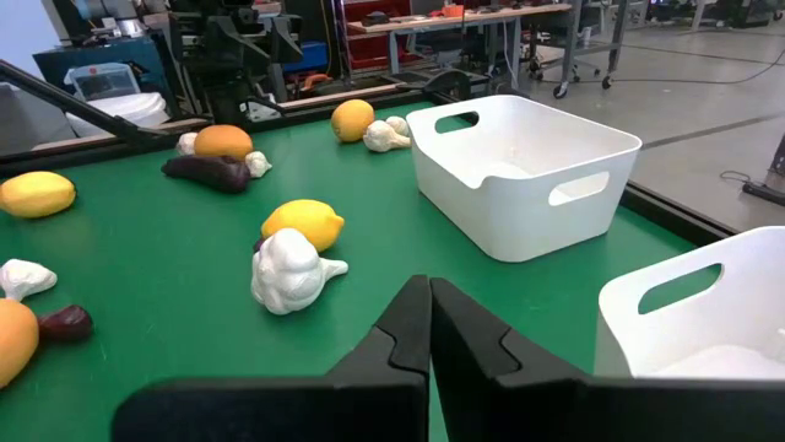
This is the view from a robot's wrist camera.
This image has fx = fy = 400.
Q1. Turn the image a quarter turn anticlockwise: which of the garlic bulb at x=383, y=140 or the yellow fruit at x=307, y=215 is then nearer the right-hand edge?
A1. the yellow fruit

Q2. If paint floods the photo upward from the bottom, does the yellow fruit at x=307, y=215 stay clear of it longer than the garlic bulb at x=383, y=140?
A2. no

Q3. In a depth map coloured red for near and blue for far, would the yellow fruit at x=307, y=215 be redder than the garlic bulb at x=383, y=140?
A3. yes

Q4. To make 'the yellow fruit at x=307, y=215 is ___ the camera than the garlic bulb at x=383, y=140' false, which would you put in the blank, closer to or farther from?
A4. farther from

